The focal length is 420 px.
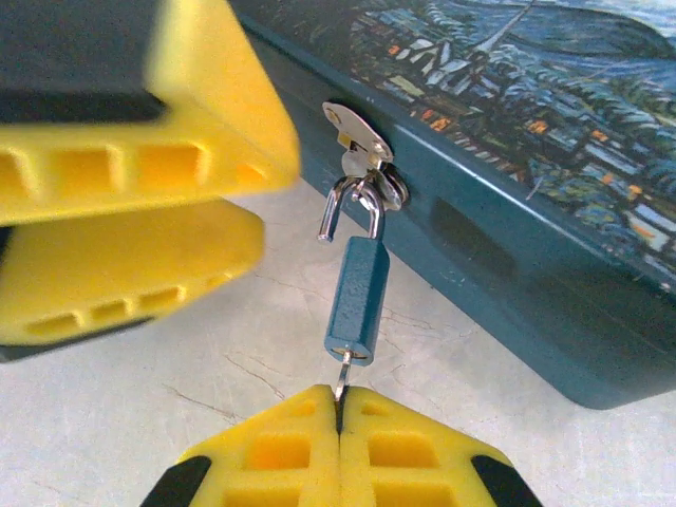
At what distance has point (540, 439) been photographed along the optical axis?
117 millimetres

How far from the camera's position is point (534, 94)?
8.1 centimetres

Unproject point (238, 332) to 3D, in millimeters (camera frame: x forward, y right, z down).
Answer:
(149, -34, 28)

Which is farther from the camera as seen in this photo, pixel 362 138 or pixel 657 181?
pixel 362 138

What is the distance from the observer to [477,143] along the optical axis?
0.257ft

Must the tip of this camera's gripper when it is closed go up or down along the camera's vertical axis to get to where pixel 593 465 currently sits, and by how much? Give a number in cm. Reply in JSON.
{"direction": "down", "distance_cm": 2.2}

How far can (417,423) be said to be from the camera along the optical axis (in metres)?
0.073

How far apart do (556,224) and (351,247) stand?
0.042m

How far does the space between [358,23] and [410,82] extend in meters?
0.025

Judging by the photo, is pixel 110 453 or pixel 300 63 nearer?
pixel 300 63

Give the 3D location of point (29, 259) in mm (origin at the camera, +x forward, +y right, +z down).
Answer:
(87, -64, 1)

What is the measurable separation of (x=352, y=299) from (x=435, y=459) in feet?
0.114

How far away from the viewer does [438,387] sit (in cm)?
12.8

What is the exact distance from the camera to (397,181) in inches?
4.01

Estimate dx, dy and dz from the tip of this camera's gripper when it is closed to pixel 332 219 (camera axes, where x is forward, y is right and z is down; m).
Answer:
(0.011, -0.002, -0.044)

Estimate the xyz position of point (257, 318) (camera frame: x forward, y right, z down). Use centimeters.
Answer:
(15.0, -2.7, 2.3)

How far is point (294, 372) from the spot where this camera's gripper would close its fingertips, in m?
0.048

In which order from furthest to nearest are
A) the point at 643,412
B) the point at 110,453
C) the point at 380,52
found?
1. the point at 110,453
2. the point at 643,412
3. the point at 380,52

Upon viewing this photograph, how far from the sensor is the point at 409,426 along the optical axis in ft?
0.237

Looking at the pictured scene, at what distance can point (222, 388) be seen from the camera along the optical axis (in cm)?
14.0

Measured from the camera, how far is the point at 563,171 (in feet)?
0.238

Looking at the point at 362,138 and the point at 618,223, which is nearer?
the point at 618,223

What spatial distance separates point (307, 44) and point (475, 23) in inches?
1.53

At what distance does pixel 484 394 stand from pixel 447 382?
11 millimetres

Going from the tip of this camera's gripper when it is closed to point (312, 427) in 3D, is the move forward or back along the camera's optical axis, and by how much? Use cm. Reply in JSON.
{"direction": "back", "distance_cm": 2.0}

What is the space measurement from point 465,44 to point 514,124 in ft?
0.081

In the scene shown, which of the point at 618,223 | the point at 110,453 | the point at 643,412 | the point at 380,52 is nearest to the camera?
the point at 618,223
